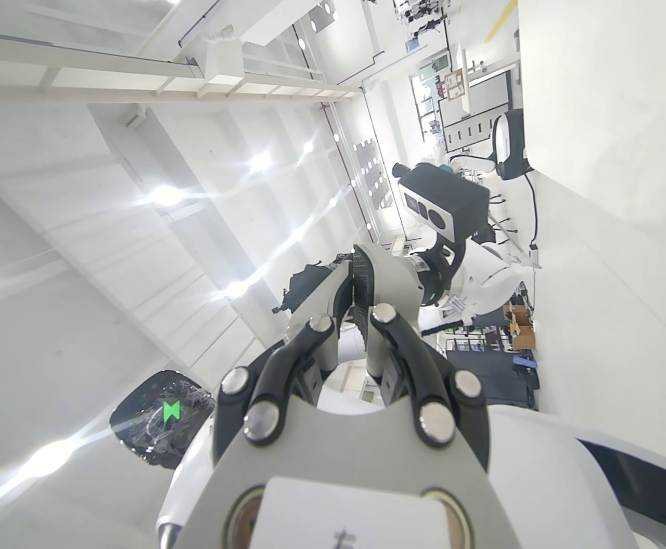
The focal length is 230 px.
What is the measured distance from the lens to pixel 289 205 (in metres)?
6.207

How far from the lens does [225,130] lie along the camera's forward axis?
5.142 metres

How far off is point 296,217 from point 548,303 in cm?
556.9

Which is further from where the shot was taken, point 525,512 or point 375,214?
point 375,214

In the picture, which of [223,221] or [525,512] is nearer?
[525,512]

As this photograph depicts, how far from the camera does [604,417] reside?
175.0cm

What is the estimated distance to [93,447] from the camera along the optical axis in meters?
3.263

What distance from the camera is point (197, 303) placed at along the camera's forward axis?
4.728m

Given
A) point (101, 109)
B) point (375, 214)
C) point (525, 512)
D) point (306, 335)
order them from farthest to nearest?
point (375, 214)
point (101, 109)
point (525, 512)
point (306, 335)

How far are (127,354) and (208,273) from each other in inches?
71.15

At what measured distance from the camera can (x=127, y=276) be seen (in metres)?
4.031

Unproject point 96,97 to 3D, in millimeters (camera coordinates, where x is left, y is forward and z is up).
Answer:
(4022, 3613, 2497)

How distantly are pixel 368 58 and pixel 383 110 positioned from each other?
4.220 feet

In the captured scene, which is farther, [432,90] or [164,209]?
[432,90]

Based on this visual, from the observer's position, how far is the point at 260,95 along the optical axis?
581.1 cm

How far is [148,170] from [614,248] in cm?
645.8

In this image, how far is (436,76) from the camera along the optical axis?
19.469ft

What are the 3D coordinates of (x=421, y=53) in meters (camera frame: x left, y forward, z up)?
(-1.717, 5.803, 5.096)

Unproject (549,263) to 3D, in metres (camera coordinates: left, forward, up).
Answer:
(-2.173, 2.566, -0.080)

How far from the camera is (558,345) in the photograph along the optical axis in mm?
2669

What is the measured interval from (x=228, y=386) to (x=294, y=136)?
7511mm

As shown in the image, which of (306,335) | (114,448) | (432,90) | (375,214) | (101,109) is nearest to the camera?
(306,335)

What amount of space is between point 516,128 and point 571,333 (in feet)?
6.753
